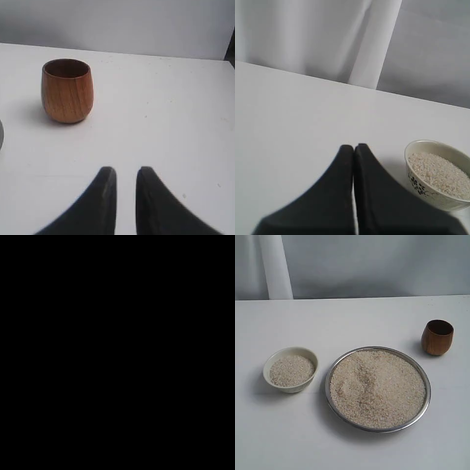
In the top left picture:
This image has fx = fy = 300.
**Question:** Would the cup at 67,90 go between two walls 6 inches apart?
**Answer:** Yep

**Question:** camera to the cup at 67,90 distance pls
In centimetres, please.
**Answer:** 40.2 centimetres

